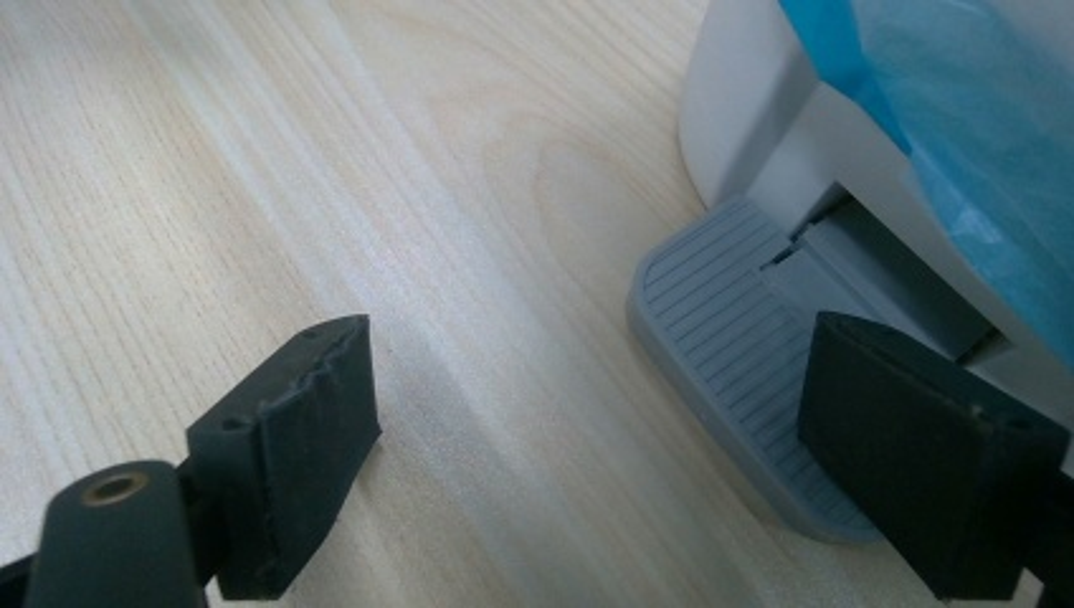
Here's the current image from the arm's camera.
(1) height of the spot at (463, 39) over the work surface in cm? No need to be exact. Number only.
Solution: 0
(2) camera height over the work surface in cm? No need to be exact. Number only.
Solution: 11
